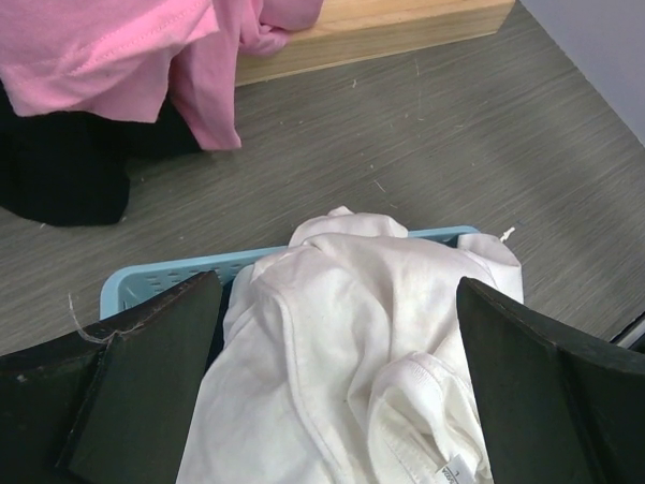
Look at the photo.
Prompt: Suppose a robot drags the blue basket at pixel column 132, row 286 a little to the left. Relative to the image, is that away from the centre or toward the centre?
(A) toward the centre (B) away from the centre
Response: B

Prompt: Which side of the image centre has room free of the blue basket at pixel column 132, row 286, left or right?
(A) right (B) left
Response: A

